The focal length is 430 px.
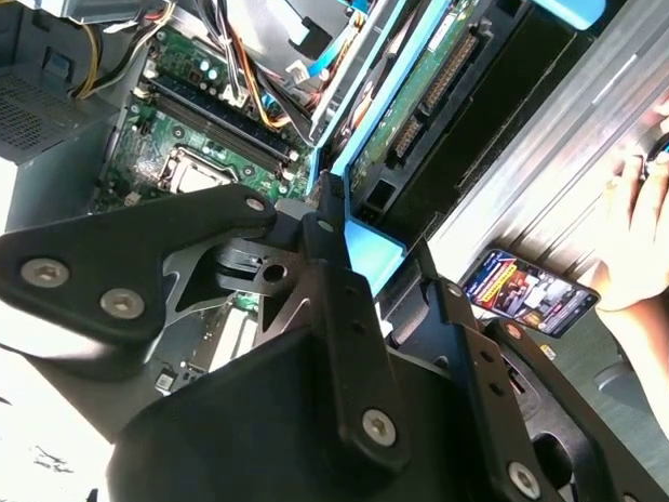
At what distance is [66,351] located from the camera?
2.45 inches

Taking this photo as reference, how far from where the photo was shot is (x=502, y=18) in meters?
0.10

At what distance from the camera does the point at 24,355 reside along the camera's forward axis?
0.06 metres

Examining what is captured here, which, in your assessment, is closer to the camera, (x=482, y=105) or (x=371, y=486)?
(x=371, y=486)

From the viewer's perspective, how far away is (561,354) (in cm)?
169.3

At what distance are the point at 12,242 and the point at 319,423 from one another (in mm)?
56

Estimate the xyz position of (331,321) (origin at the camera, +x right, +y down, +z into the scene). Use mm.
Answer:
(-1, 13, 79)

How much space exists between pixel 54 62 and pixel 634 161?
0.56 metres

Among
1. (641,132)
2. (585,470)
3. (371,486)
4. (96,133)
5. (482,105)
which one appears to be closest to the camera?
(371,486)

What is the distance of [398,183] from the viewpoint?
5.13 inches

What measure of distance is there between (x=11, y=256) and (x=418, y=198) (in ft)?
0.34

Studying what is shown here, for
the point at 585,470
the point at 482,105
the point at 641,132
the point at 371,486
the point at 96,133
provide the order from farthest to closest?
the point at 641,132
the point at 96,133
the point at 482,105
the point at 585,470
the point at 371,486

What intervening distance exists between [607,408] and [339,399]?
2.22 meters

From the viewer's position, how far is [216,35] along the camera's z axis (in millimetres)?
319

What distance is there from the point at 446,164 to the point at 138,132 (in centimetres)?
37.2

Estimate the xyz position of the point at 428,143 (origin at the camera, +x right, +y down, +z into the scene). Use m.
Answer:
(0.027, -0.031, 0.123)

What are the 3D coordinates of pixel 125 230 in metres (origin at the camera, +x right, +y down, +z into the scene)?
(-0.040, -0.004, 0.081)

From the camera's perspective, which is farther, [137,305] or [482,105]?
[482,105]

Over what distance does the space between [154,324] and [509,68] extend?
0.10 meters

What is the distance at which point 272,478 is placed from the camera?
5.7 centimetres

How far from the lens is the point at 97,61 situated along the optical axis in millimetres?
355

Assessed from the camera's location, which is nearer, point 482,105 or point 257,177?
point 482,105

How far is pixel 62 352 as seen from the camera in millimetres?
62
